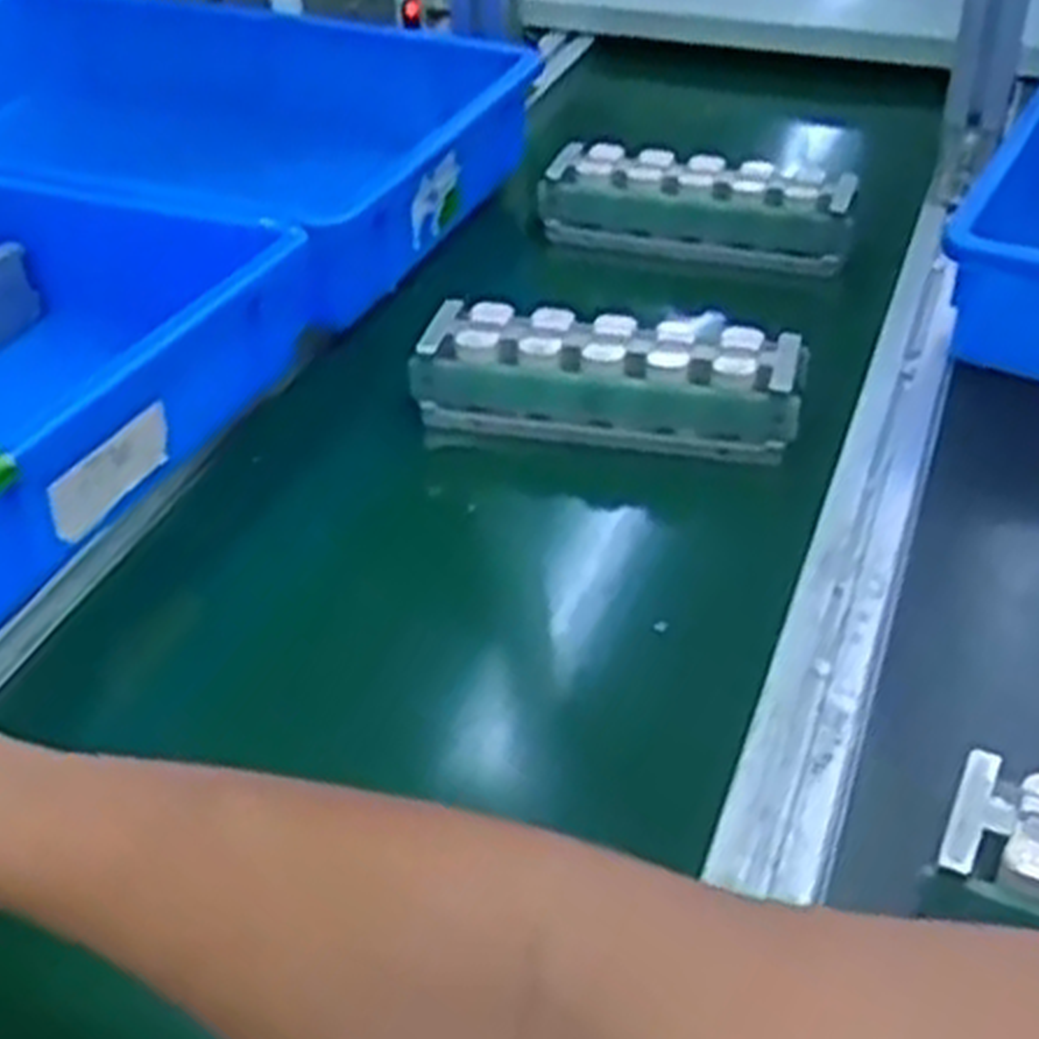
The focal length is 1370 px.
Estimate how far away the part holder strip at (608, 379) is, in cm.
70.1
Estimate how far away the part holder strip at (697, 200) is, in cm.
86.4
